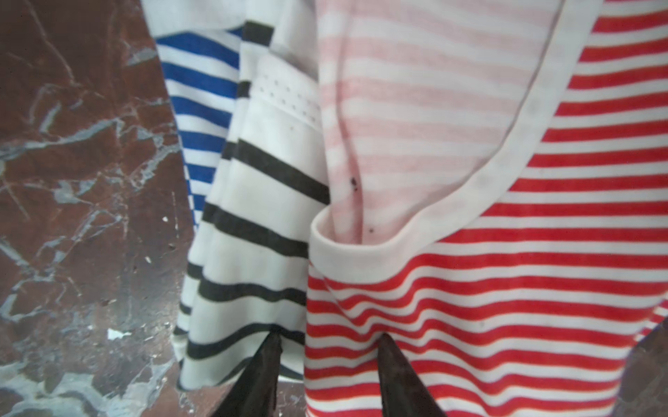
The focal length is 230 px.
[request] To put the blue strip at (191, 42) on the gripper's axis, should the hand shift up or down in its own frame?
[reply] It's up.
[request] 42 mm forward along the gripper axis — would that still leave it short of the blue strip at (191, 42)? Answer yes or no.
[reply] no
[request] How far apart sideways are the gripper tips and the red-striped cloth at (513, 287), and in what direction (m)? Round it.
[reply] 0.07 m right, more or less.
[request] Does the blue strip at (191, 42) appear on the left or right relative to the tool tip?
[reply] For the blue strip at (191, 42), it's left.
